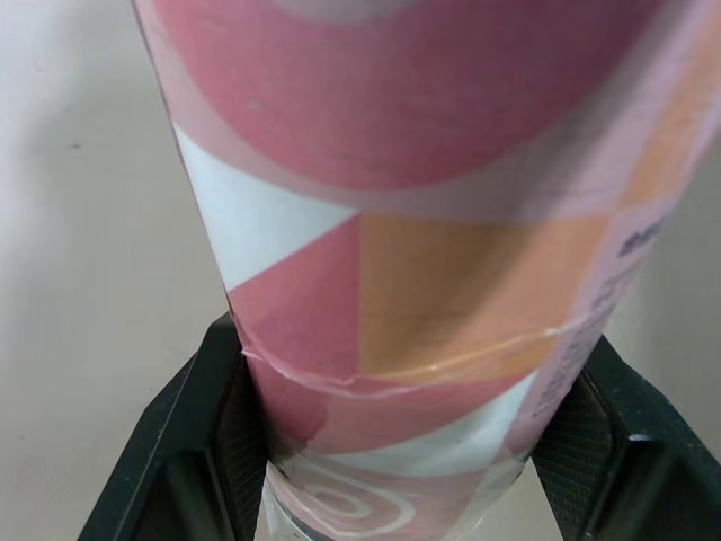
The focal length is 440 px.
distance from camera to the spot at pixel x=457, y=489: 6.6 centimeters
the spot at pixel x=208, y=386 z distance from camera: 6.2 centimeters
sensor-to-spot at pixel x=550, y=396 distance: 6.1 centimeters
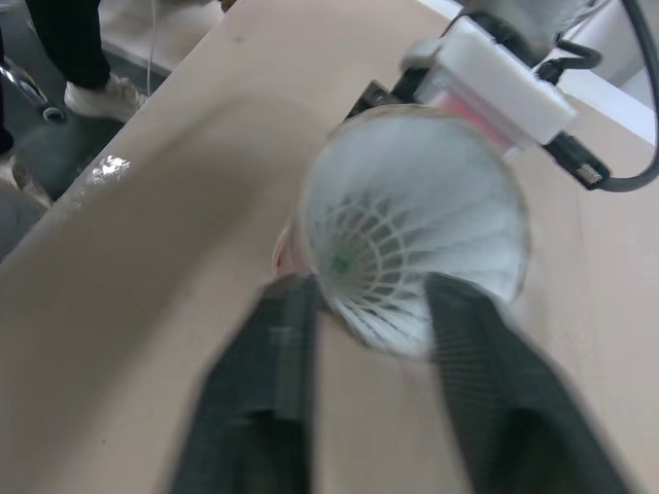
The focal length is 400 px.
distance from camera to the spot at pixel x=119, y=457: 16.2 centimeters
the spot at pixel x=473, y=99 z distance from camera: 15.2 centimeters
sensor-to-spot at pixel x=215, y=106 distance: 26.6 centimeters
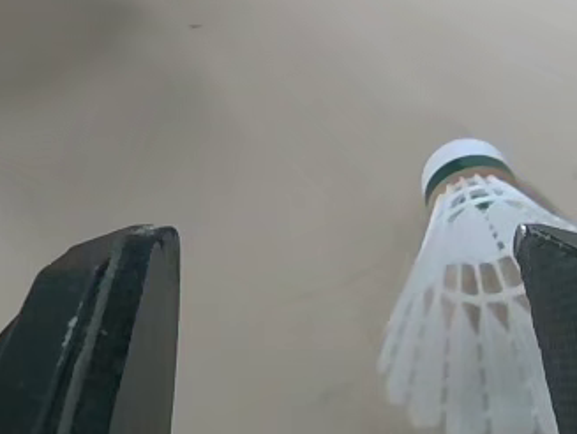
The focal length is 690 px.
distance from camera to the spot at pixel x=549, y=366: 9.4 centimeters
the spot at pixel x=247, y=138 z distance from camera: 20.3 centimeters
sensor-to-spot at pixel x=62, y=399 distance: 6.0 centimeters
